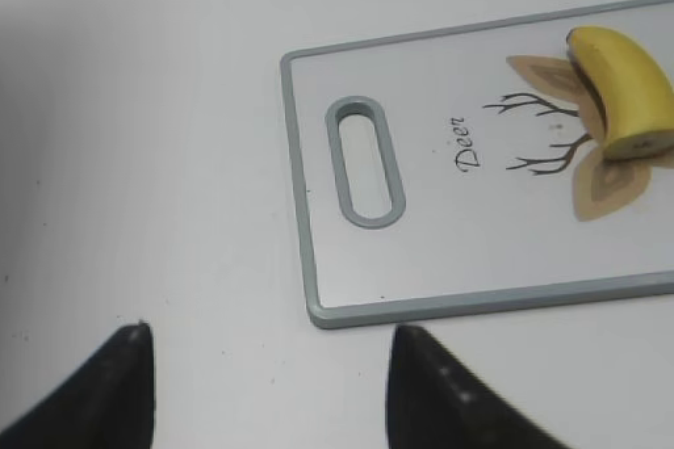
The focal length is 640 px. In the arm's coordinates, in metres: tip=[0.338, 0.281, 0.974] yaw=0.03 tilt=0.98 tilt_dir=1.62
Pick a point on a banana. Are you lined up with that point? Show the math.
Banana: at (631, 84)
Going straight down, the gripper lands: below the picture
Error right in the picture ≈ 0.212 m
Error up in the picture ≈ 0.243 m
Picture right, in the arm's axes = (cos(yaw), sin(yaw)) = (cos(0.03), sin(0.03)) = (1.000, 0.030)
Picture up, in the arm's axes = (-sin(yaw), cos(yaw)) = (-0.030, 1.000)
Move = error right * picture right + error up * picture up = 0.212 * (1.000, 0.030) + 0.243 * (-0.030, 1.000) = (0.205, 0.249) m
Target = tip + move = (0.338, 0.281) + (0.205, 0.249) = (0.543, 0.530) m
Distance to move = sqrt(0.205^2 + 0.249^2) = 0.323 m
Lined up (within 0.02 m)? 0.323 >= 0.02, so no
